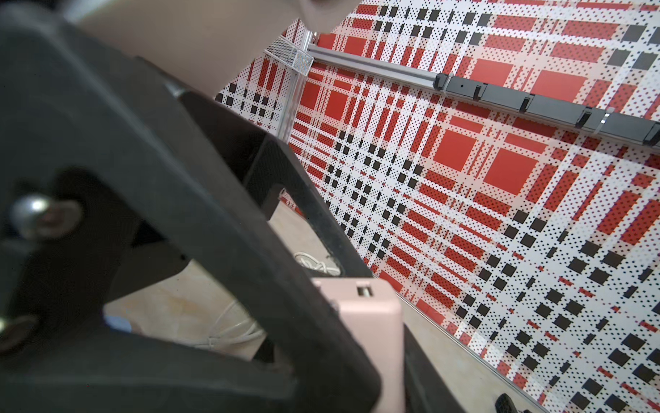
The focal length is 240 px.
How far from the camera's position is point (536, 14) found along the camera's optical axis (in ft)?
1.451

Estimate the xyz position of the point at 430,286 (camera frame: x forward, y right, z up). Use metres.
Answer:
(0.601, 0.249, -0.184)

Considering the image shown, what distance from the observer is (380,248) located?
677 millimetres

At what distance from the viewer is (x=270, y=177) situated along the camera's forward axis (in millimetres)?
114

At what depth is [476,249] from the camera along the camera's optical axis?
53.5 cm

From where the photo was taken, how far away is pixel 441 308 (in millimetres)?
586

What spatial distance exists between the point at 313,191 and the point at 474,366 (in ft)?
1.761

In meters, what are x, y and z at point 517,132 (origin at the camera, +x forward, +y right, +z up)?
(0.471, 0.371, 0.138)

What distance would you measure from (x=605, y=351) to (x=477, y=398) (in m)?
0.247

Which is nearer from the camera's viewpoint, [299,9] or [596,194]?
[299,9]

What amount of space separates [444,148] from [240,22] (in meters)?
0.566

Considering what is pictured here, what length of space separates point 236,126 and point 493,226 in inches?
22.56

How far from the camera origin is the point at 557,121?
1.338ft

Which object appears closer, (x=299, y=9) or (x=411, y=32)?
(x=299, y=9)

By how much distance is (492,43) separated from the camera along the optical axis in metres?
0.486

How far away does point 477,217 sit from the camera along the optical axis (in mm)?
528

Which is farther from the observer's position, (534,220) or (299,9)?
(534,220)
